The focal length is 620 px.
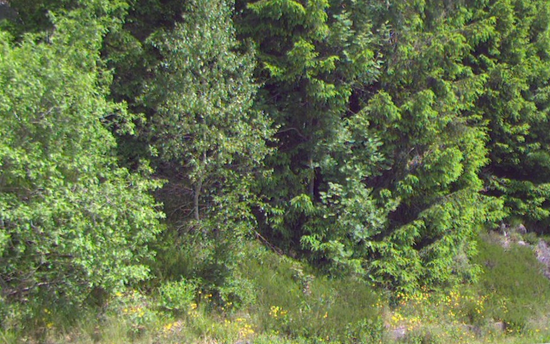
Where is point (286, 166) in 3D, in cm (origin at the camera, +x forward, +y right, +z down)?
(1227, 23, -10)

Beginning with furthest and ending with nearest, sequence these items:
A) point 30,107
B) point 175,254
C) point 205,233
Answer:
point 205,233 → point 175,254 → point 30,107

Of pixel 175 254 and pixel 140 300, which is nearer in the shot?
pixel 140 300

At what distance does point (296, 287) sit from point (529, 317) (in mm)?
5124

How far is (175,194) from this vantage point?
12.4m

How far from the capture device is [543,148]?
17031 mm

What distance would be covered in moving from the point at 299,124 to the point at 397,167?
2310 millimetres

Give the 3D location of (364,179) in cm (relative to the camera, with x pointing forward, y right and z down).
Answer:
(1341, 192, 17)

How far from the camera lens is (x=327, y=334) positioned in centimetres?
974

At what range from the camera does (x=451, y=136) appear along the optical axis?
584 inches

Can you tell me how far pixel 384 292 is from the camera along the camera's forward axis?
1146 cm

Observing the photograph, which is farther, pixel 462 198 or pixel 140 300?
pixel 462 198

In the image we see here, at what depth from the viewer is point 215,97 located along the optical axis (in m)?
10.1

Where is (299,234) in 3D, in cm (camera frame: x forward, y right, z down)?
(1154, 46, 112)

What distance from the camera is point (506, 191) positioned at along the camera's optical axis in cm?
1727

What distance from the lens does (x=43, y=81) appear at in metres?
7.28

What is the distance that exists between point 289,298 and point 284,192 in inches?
108

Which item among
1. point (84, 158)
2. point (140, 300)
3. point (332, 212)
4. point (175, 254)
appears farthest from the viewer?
point (332, 212)

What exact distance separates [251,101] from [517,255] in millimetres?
7538

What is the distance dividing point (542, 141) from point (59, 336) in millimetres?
14727

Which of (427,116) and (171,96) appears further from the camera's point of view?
(427,116)

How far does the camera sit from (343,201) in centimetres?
1156

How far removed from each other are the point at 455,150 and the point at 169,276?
24.4 ft
